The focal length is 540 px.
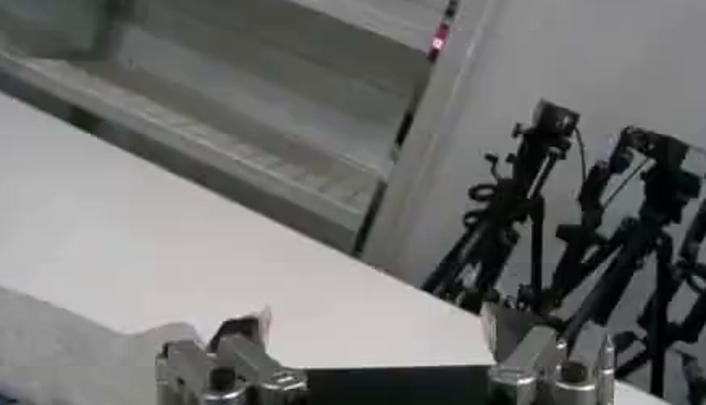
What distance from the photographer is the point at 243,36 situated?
142.6 centimetres

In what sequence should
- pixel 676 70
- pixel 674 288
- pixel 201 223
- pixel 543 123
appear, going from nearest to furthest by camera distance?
pixel 201 223 < pixel 543 123 < pixel 674 288 < pixel 676 70

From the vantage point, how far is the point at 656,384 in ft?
3.659

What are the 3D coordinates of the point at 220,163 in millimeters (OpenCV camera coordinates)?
(-266, -77, 1084)

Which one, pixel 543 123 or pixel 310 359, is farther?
pixel 543 123

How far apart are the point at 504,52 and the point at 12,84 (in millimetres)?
1220

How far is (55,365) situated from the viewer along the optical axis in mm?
327

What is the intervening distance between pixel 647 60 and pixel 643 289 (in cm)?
59.2

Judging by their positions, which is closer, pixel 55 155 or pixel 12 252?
pixel 12 252

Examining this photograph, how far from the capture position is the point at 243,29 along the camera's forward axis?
142.3 centimetres

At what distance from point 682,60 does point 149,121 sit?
1300 millimetres

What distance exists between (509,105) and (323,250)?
95.7 centimetres

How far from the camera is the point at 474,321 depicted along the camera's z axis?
60.4 cm

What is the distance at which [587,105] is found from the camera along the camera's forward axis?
1.402 meters

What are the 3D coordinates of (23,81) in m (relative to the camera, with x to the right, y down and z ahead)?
(-0.726, -0.266, 1.193)

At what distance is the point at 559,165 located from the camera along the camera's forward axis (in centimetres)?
143.1

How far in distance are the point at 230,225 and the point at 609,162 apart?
2.472 ft

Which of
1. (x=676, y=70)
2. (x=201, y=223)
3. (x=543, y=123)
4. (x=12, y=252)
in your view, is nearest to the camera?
(x=12, y=252)

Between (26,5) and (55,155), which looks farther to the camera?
(26,5)

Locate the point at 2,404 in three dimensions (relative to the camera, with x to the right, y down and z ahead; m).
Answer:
(-0.190, 0.110, 0.292)

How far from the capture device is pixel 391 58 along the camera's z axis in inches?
52.73

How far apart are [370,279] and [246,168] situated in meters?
0.537

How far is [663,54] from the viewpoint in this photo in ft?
4.415
